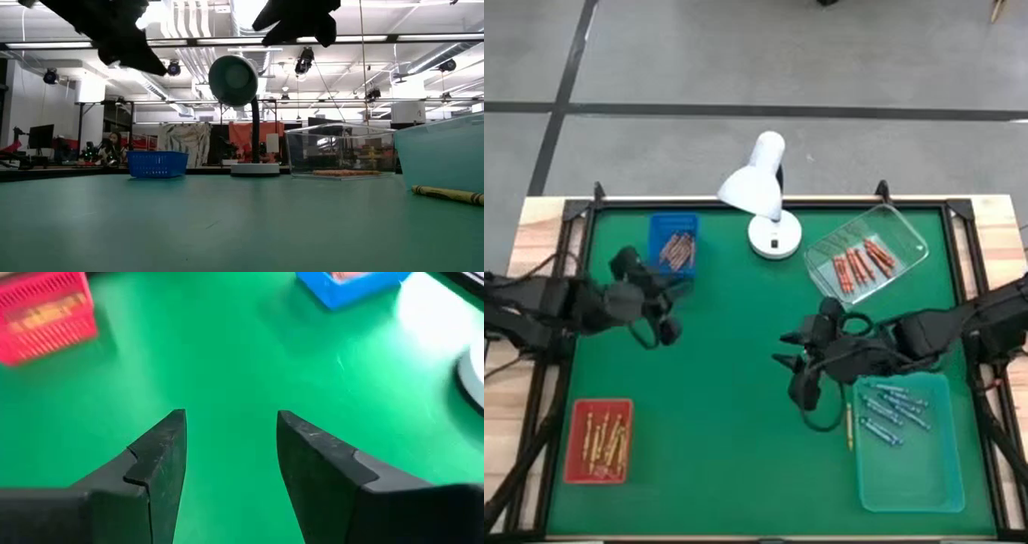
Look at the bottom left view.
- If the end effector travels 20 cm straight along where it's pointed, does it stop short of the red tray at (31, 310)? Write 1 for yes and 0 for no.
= 1
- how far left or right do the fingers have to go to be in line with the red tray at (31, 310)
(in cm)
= left: 27.4
